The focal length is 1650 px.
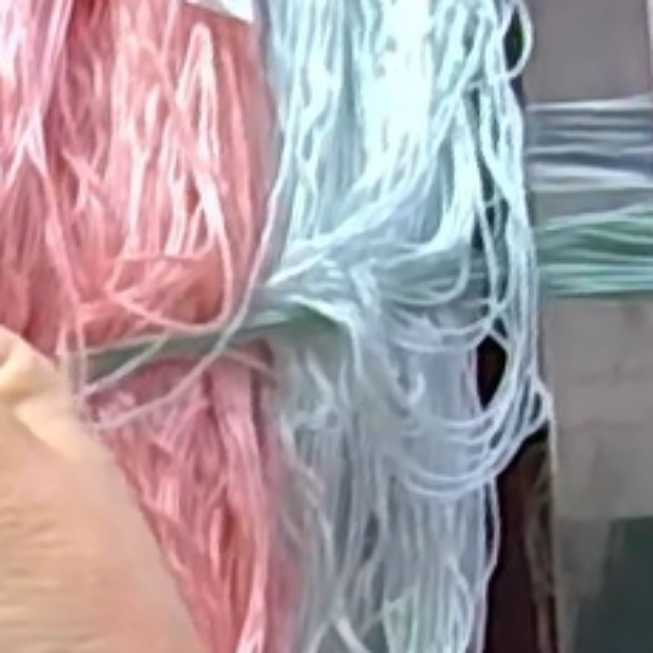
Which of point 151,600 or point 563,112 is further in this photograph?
point 563,112

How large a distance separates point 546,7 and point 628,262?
6.9 cm

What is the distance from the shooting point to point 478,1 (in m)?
0.385

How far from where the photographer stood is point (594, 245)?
0.412 meters

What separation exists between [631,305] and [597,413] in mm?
30

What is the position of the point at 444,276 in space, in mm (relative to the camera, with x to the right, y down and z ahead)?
(26, -11, 372)

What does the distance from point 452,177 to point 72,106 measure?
0.096 meters

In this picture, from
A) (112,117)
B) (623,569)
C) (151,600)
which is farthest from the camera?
(623,569)

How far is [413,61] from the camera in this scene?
377mm

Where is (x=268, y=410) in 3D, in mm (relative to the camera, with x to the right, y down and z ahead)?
(-12, 18, 345)

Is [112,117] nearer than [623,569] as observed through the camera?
Yes

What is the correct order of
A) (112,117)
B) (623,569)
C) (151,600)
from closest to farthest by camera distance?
(151,600)
(112,117)
(623,569)

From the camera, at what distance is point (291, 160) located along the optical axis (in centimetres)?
35.3

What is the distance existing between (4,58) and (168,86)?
0.130 ft

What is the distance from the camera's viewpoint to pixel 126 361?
1.033ft

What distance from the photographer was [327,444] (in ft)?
1.145

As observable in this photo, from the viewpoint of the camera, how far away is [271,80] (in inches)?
13.98

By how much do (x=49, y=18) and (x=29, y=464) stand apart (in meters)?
0.137

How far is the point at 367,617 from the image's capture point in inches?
13.99

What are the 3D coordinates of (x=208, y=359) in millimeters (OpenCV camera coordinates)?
(-23, 7, 327)

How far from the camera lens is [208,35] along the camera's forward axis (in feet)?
1.106

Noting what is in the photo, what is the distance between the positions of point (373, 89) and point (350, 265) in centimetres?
4.9
